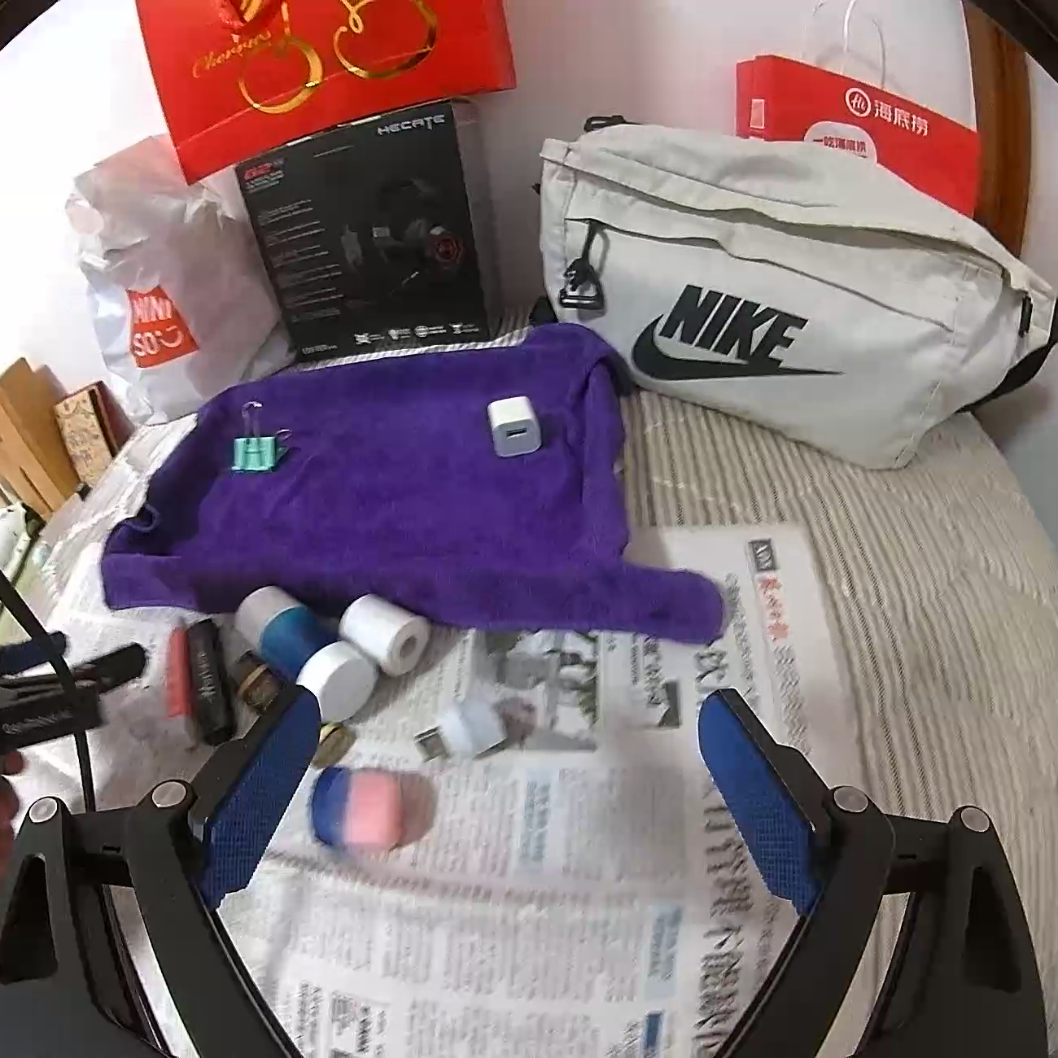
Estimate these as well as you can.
Relative to the grey Nike bag at 784,300, is steering to the left a move away from or toward it? away from
If this image were shown on a transparent display and viewed from its back, is the small white USB adapter at 465,728 to the left or right of the teal binder clip at 253,455? left
To centre the pink-and-black flat case at 196,679, which direction would be counterproductive to pan, left or right? right
If the arm slides the teal binder clip at 253,455 to the left in the image, does that move it toward or away from the small white USB adapter at 465,728? away from
